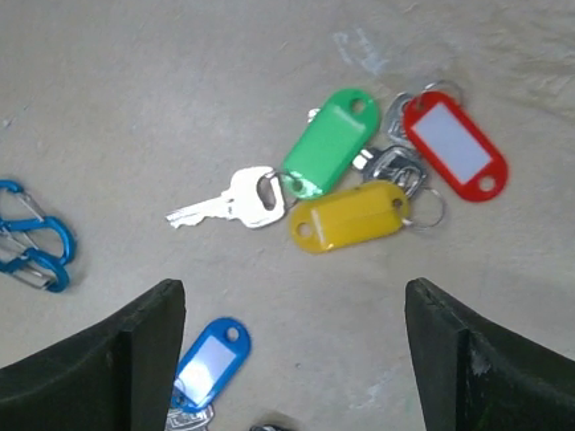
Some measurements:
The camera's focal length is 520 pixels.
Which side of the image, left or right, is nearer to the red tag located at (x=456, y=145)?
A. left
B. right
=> B. right
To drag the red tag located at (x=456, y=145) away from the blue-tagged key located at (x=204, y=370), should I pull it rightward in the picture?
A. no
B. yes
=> B. yes
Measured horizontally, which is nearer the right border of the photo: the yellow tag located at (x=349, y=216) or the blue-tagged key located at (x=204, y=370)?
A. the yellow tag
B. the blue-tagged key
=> A. the yellow tag
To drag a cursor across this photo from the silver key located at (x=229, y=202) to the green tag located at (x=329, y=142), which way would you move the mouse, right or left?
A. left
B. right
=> B. right
